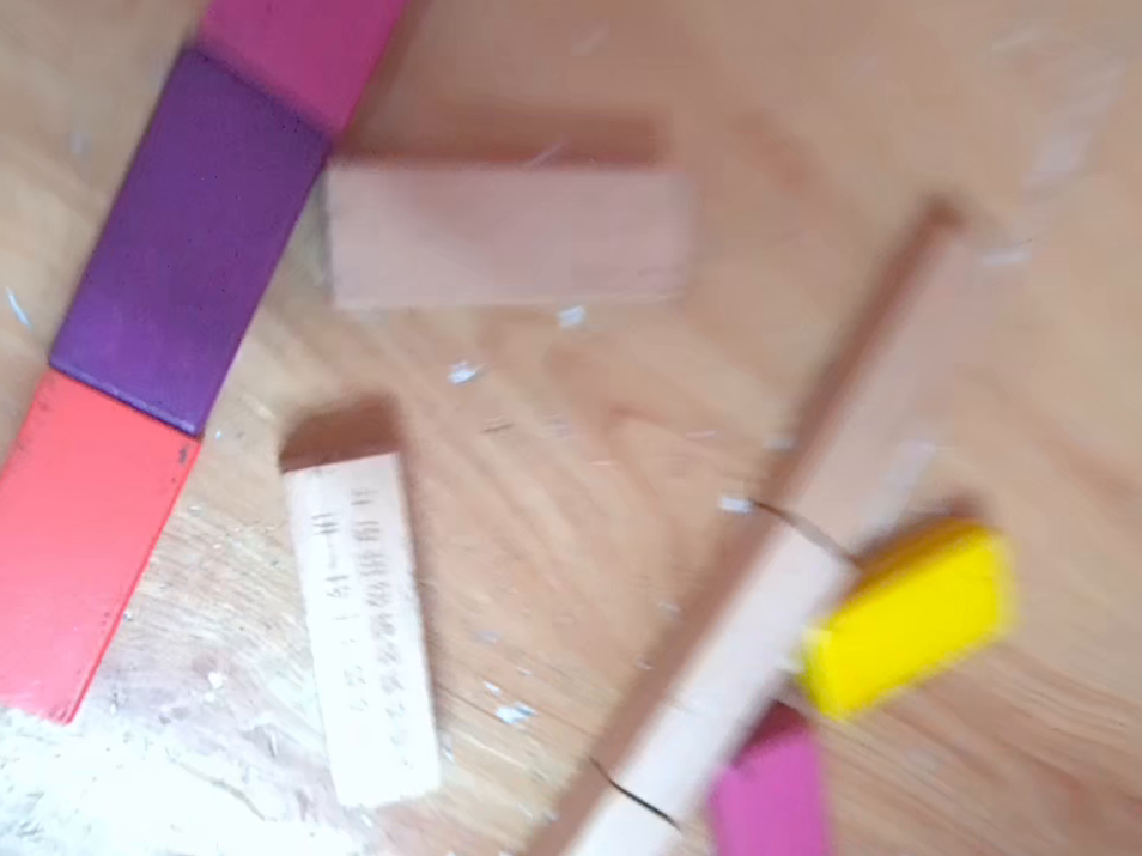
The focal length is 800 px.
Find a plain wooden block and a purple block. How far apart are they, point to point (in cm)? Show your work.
Plain wooden block: at (436, 232), depth ~ 16.7 cm
Purple block: at (220, 177), depth ~ 15.2 cm
Offset across the image ~ 4.0 cm
Depth offset = 16.7 - 15.2 = 1.5 cm
Total distance = sqrt(offset across the image**2 + depth offset**2) = sqrt(4.0**2 + 1.5**2) = 4.3 cm
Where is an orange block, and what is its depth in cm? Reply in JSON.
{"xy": [92, 477], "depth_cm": 15.6}
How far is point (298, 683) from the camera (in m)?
0.191
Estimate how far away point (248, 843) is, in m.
0.197
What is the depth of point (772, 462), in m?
0.215
